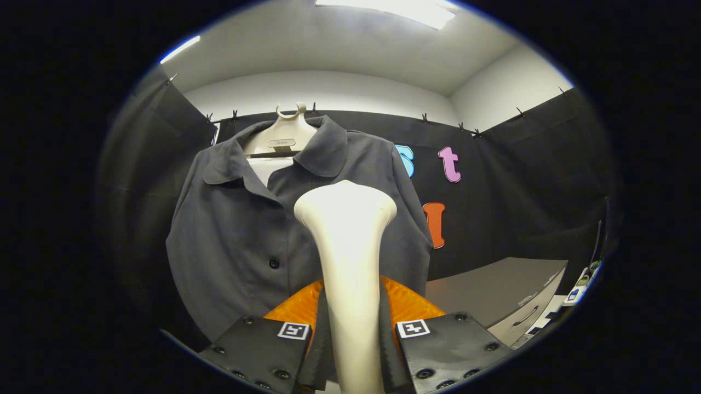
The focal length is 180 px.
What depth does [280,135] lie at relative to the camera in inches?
11.78

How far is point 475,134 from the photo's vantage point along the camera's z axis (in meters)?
1.36

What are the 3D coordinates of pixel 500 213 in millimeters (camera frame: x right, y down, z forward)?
(1146, 87, 1063)

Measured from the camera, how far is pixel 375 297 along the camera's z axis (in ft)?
0.34

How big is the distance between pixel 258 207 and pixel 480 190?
144.6 cm

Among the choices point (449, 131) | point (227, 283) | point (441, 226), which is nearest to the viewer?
point (227, 283)

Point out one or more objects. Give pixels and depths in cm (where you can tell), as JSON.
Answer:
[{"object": "pale hanger", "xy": [285, 134]}, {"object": "garment steamer", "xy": [348, 246], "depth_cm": 12.1}, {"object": "dark grey button-up shirt", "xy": [241, 230], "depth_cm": 21.6}, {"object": "drawer handle", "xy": [526, 318]}]

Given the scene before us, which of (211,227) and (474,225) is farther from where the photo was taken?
(474,225)

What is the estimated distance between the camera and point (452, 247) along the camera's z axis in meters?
1.01

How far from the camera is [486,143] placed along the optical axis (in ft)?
4.02

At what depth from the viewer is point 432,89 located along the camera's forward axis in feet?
7.18

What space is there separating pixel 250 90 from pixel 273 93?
417 mm

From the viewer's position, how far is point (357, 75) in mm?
2001

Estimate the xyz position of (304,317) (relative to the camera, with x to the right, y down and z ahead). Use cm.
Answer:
(-2.8, 7.2, 7.8)

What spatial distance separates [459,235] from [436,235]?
0.676 ft

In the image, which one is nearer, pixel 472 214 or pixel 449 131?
pixel 472 214

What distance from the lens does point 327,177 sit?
0.26 m

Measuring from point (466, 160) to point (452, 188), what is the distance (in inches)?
14.37
